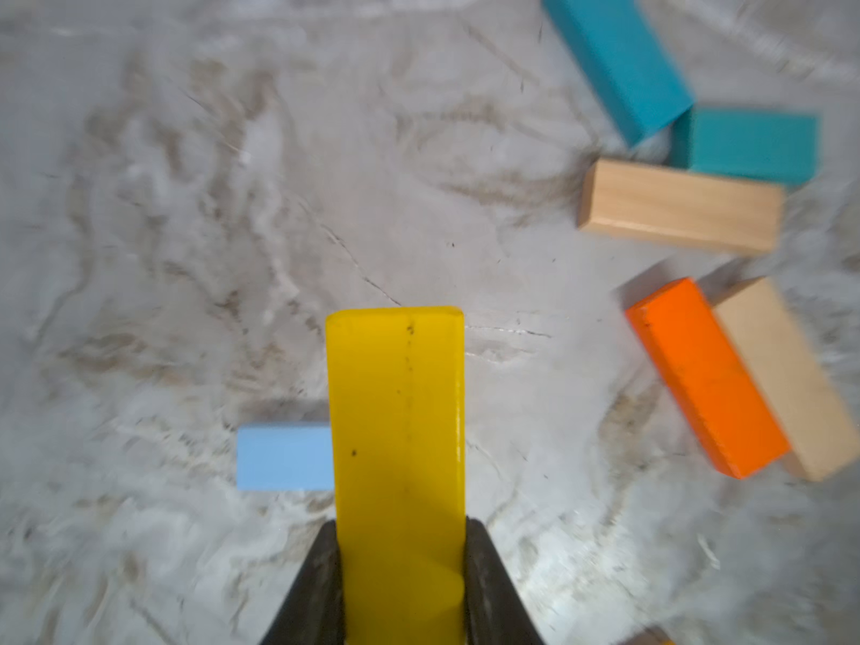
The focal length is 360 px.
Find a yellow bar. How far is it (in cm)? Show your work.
Location: (394, 350)
Edges: (335, 476), (464, 475)
Span in pixels = sqrt((464 - 335)^2 + (476 - 475)^2) = 129 px
Real span: about 2.8 cm
Depth = focal length * real span / span in pixels = 360 * 2.8 / 129 = 7.8 cm
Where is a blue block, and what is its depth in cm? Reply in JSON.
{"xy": [637, 84], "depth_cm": 16.9}
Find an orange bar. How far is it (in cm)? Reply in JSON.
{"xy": [673, 321], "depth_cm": 16.8}
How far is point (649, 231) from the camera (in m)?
0.17
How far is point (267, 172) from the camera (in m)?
0.19
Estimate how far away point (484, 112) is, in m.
0.19
